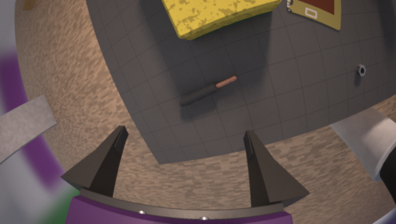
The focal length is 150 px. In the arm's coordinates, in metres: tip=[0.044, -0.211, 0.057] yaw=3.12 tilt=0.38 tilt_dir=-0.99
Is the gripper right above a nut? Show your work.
Nut: at (362, 70)
Going straight down, the gripper lands at: (191, 121)
Offset right in the picture ≈ 0.164 m
Offset up in the picture ≈ 0.075 m
Picture right, in the arm's axes = (cos(yaw), sin(yaw)) = (cos(3.12), sin(3.12)) = (-1.000, 0.022)
Picture up, in the arm's axes = (-sin(yaw), cos(yaw)) = (-0.022, -1.000)
Move = offset right × picture right + offset up × picture up = 0.164 × (-1.000, 0.022) + 0.075 × (-0.022, -1.000) = (-0.166, -0.071) m
New position = tip + move = (0.044, -0.211) + (-0.166, -0.071) = (-0.122, -0.282) m
Length of the move = √((-0.166)² + (-0.071)²) = 0.181 m
Lined up (within 0.02 m)? 0.181 ≥ 0.02, so no
